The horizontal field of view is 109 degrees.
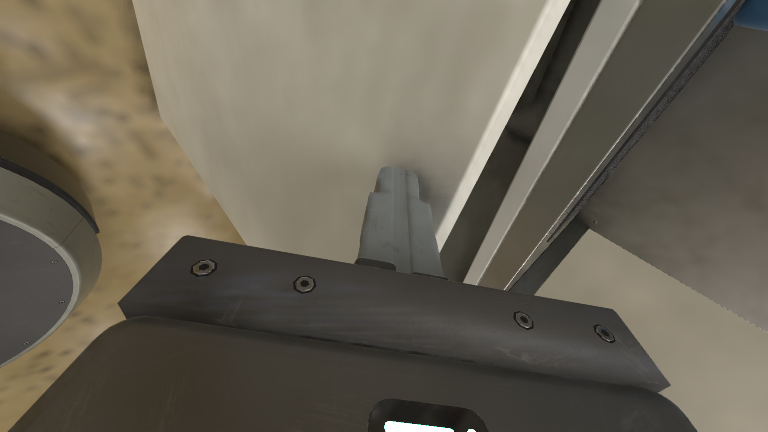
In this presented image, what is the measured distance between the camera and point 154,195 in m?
0.80

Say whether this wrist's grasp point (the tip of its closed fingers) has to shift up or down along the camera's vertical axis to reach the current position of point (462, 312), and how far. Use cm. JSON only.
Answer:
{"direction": "down", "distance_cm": 3.9}

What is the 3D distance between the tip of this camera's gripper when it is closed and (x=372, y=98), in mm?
52

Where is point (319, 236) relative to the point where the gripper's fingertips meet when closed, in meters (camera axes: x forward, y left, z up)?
(0.101, 0.065, -0.036)

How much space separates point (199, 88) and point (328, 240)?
0.33 metres

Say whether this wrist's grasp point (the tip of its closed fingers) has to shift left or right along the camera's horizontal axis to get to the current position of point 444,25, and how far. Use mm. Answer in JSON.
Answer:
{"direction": "right", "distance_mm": 20}

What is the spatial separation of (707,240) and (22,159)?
1.12 metres

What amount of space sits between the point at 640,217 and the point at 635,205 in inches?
0.86

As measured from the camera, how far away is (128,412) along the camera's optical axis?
0.04 metres

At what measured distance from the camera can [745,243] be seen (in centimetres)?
36.1

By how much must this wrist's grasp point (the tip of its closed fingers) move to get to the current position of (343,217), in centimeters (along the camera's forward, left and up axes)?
(6.3, 3.8, -1.8)

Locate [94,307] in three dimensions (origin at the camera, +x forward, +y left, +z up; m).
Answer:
(0.876, 0.919, -0.290)

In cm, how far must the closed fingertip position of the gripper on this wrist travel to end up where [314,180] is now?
10.3

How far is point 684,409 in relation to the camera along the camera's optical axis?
28.68 inches

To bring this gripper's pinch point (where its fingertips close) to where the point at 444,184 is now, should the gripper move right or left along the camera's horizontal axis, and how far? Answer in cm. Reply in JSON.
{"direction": "right", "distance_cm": 2.4}

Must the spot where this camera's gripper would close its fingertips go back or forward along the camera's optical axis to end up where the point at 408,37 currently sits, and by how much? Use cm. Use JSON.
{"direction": "back", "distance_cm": 2.1}

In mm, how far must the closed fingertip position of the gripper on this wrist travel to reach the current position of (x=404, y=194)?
28

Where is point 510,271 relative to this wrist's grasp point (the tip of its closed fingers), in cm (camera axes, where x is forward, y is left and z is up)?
(14.9, -13.2, -7.8)

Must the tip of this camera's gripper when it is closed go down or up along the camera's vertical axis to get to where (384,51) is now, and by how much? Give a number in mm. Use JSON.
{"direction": "up", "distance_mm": 68}

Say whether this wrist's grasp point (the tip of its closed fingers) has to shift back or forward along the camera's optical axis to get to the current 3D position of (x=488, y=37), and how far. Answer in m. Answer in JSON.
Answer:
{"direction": "back", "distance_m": 0.045}
